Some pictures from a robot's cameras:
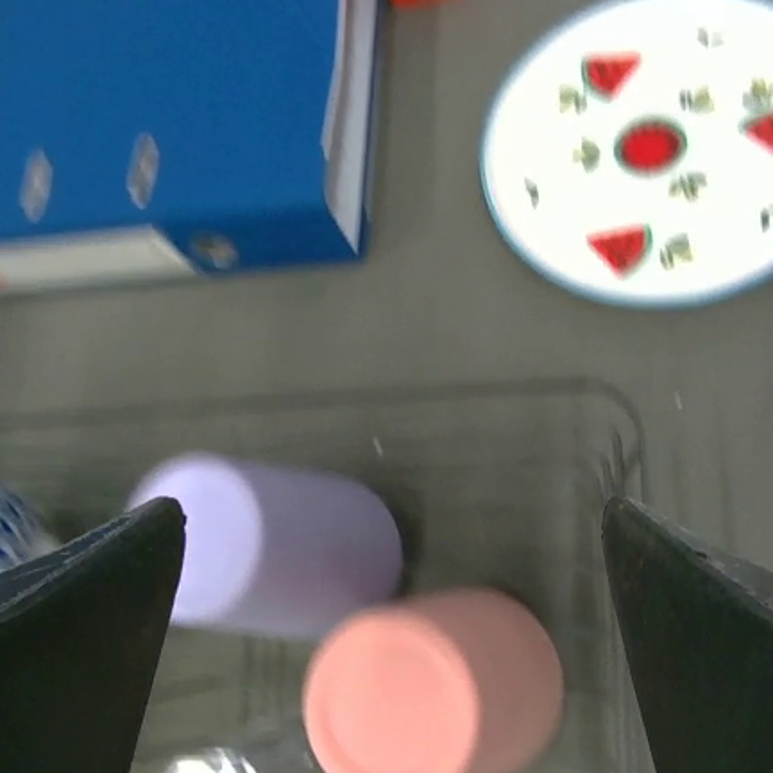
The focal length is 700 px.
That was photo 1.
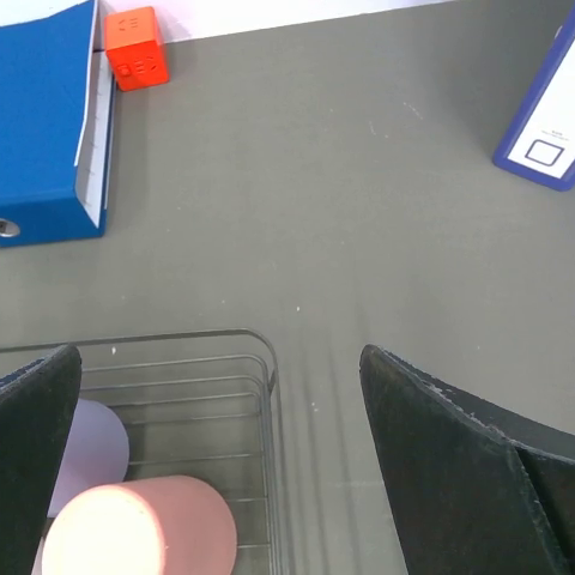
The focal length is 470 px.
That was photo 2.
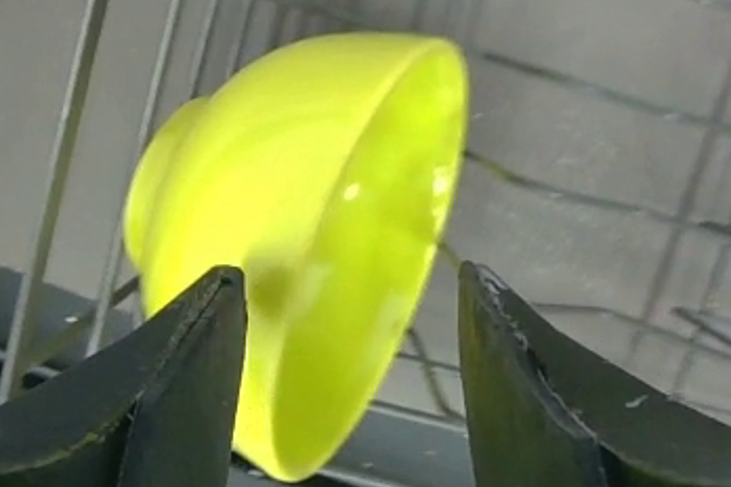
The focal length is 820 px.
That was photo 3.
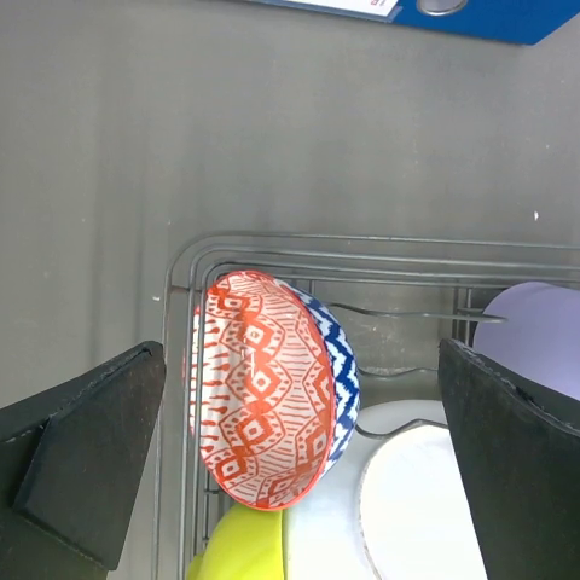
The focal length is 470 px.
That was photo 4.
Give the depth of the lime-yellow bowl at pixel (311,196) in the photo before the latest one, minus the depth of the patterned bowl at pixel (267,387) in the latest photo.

-0.071 meters

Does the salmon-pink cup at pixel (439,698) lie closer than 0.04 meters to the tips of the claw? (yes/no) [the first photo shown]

No

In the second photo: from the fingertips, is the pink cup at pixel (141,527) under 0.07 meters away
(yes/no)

No

